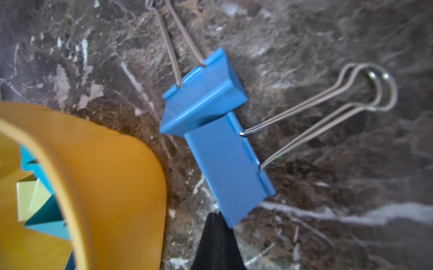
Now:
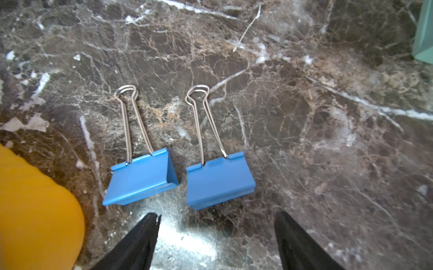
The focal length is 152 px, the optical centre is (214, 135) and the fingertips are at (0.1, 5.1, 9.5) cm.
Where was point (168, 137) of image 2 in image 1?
[214, 28]
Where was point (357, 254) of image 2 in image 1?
out of view
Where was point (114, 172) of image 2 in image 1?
[167, 101]
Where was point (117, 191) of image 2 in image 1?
[175, 111]
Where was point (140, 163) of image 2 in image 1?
[192, 82]
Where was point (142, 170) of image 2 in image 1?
[198, 86]
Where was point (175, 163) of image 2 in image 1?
[234, 58]
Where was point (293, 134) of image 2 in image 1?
out of view
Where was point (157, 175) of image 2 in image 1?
[217, 81]
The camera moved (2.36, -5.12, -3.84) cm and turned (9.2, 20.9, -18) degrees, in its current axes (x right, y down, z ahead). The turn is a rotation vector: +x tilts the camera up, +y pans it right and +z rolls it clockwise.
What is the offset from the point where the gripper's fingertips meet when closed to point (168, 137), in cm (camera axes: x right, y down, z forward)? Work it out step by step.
Match in image 1: (214, 28)
Lens distortion: small
Corrected for the turn = (214, 28) rotated by (-9.2, -20.9, 18) degrees = (188, 55)
Parallax in y = 55 - 137 = -82 px
Pixels from centre = 55 - 135 = -80 px
Depth = (focal length * move down - pixels from centre * move ahead) / parallax = (152 * (-5.12) - (-80) * (-3.84)) / (-82) = (-778.24 - 307.2) / (-82) = -1085.44 / (-82) = 13.2 cm
Right of the camera = (x - centre x) * depth / focal length = (168 - 214) * 13.2 / 152 = -4.0 cm
Down from the camera = (y - centre y) * depth / focal length = (137 - 135) * 13.2 / 152 = 0.2 cm
From the fingertips = (right, down, depth) - fingertips = (-4.0, 0.2, 13.2) - (0.1, 5.1, 9.5) = (-4.1, -4.9, 3.7) cm
Would the fingertips close on that exact spot? no
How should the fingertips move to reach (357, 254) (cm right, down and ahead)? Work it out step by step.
Match in image 1: out of view, so can't triangulate
Depth by eye ≈ 12.3 cm
Right of the camera ≈ 11.6 cm
Down from the camera ≈ 9.0 cm
From the fingertips = (right, down, depth) - fingertips = (11.6, 9.0, 12.3) - (0.1, 5.1, 9.5) = (11.5, 3.9, 2.8) cm
Would the fingertips close on that exact spot? no
